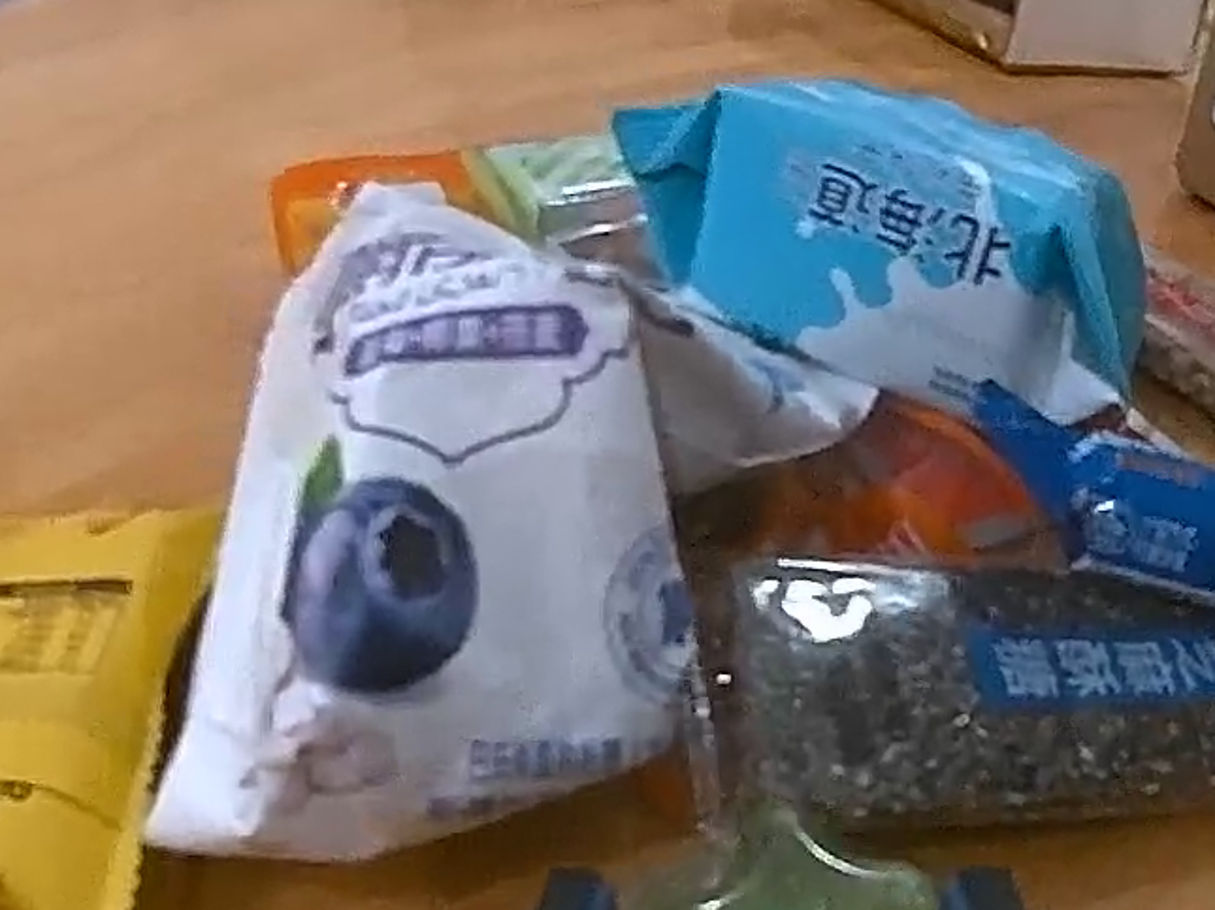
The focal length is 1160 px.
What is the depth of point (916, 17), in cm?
42.4
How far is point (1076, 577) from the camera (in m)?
0.159
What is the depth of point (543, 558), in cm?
12.4
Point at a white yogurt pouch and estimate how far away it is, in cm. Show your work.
Position in the image: (441, 630)
Endpoints: (396, 846), (540, 251)
Size in pixels = √((540 - 396)² + (846 - 251)²) = 612 px
Physical size ≈ 6.9 cm
Depth = focal length · physical size / size in pixels = 1160 · 6.9 / 612 = 13.1 cm
